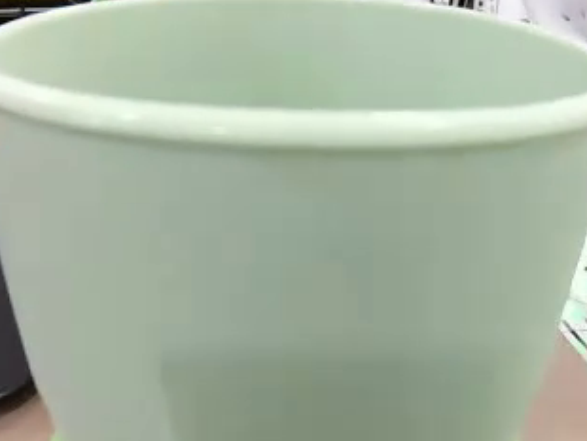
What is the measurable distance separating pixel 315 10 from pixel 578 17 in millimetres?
630

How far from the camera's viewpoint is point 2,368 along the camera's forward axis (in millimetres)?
327

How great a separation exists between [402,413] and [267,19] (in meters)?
0.078

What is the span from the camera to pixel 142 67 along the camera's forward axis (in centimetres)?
11.3

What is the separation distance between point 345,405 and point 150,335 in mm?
20

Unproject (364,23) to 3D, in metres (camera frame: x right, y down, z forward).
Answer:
(0.013, -0.035, 0.119)

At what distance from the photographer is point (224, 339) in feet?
0.201

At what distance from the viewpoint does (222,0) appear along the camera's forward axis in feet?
0.385

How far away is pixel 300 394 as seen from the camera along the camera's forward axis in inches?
2.54

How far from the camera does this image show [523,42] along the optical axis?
100 millimetres

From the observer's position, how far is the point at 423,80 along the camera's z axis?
11.7 centimetres

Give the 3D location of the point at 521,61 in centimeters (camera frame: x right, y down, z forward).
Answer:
(3.6, -2.5, 10.1)

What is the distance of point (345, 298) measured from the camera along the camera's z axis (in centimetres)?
5.9

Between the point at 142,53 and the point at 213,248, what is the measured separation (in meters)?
0.067

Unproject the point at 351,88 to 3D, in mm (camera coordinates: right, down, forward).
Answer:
(11, -24, 124)

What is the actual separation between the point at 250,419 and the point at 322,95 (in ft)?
0.242

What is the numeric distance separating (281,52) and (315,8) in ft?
0.033

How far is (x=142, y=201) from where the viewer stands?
0.183 ft
